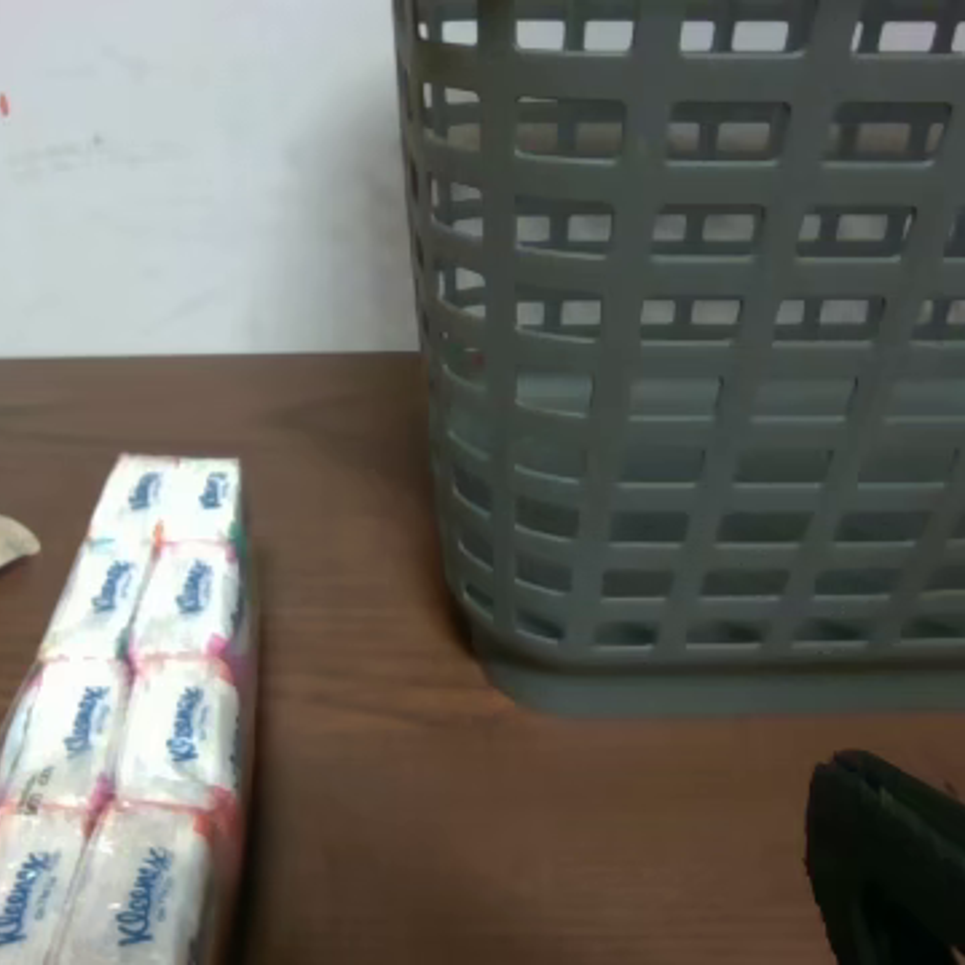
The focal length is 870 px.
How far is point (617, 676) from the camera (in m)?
0.305
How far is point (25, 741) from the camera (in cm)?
23.6
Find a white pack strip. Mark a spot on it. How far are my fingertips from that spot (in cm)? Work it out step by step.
Where the fingertips would meet: at (381, 793), depth ≈ 9.5 cm
White pack strip: at (146, 880), depth ≈ 19.7 cm
Ahead = object depth - fingertip depth = 19.7 - 9.5 = 10.2 cm
Right of the fingertips ≈ -5.5 cm
Down from the fingertips ≈ 5.6 cm
Total distance = √(ahead² + right² + down²) = √(10.2² + (-5.5)² + 5.6²) = 12.9 cm
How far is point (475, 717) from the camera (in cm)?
32.8
